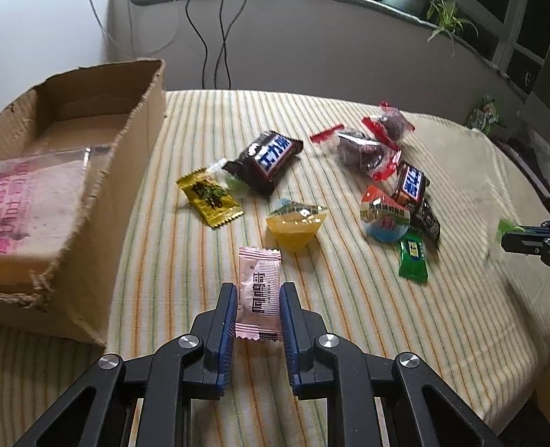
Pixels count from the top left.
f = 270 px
### Find the distance between the cardboard box at 121,177 and the camera.
5.1 inches

### Which is the more faraway one, the surface at 391,62 or the surface at 81,41?
The surface at 391,62

### The surface at 460,143 vs the pink sachet at 259,294, which is nearer the lens?
The pink sachet at 259,294

### How far does the cardboard box at 121,177 sit from the pink sachet at 259,294?
3.9 inches

